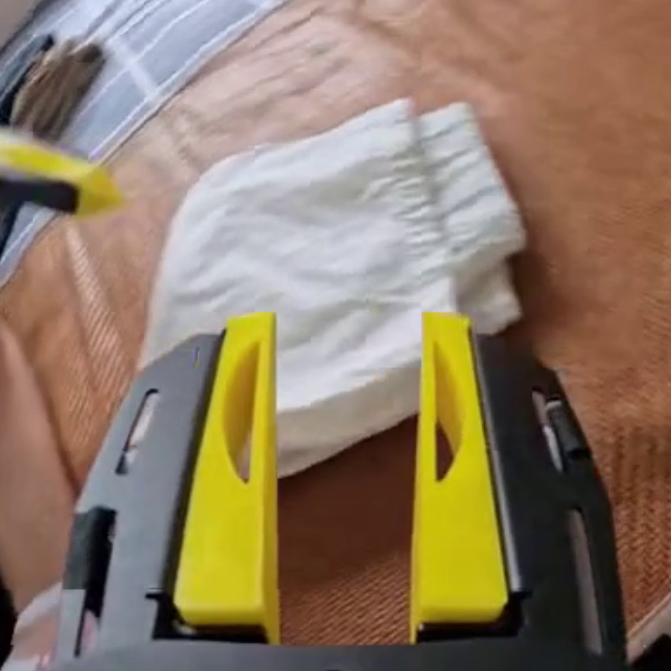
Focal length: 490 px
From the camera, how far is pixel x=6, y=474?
42.4 centimetres or so.

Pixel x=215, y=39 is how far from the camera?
It's 74.5 centimetres away.

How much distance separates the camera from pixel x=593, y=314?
About 30.6 centimetres from the camera.

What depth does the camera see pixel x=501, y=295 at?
Roughly 33.3 centimetres.

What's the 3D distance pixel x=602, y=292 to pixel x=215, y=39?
Looks like 76.1 centimetres.

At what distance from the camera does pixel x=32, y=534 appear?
The depth is 39.7 centimetres.

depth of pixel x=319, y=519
Close to 34.6 centimetres.

